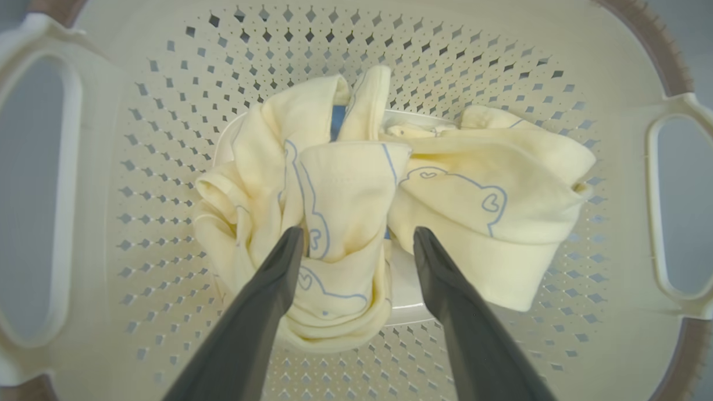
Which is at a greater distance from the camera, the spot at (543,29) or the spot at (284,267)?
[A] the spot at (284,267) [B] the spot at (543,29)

B

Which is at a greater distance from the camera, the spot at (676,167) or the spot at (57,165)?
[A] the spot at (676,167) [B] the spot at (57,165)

A

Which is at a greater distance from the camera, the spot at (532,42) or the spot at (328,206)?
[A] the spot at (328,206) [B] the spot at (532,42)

B

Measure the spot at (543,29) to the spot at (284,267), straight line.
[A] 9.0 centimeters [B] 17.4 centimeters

B

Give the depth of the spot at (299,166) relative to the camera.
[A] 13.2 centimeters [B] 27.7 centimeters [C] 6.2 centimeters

A

